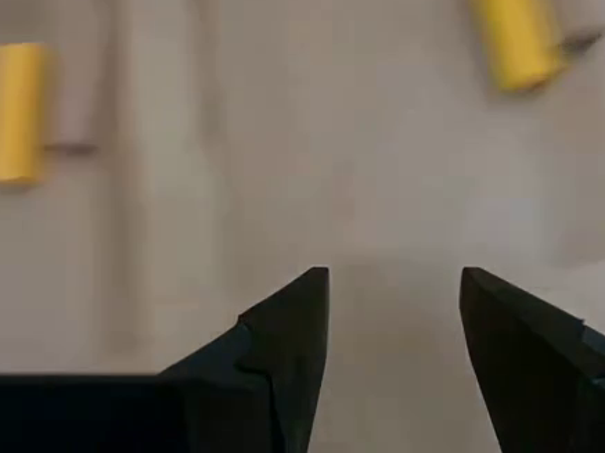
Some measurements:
Prompt: Give me the side offset to the yellow block located at <11, 128>, measured from the fingertips. In metres, please.
Response: 0.185 m left

Prompt: What vertical offset, in the gripper frame, lies between the yellow block located at <11, 128> and the gripper's approach axis? In metres, please.
Response: 0.014 m up

Prompt: tcp to the yellow block located at <11, 128> along the approach axis, how far
In metres, please.
Response: 0.128 m

